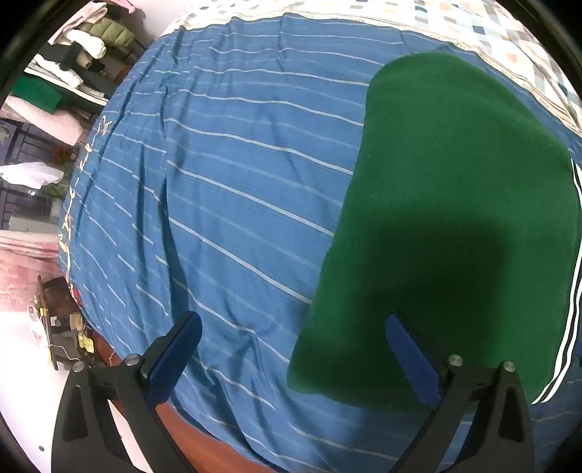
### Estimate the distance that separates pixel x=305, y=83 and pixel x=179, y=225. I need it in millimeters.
242 millimetres.

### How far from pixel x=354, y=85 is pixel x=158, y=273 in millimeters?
340 millimetres.

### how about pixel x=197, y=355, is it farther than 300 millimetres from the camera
No.

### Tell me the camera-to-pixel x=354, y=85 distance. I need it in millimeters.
214 millimetres.

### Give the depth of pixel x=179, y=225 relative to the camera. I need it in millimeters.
248 millimetres.

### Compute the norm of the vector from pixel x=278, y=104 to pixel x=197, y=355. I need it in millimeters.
317 millimetres.

